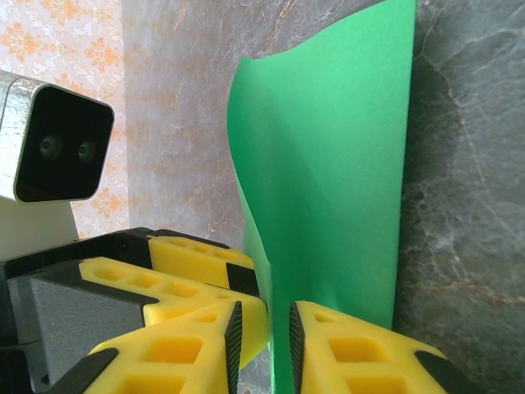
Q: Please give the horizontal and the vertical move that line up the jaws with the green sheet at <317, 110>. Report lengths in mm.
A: right by 16, up by 53
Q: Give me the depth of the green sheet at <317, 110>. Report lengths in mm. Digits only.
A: 98
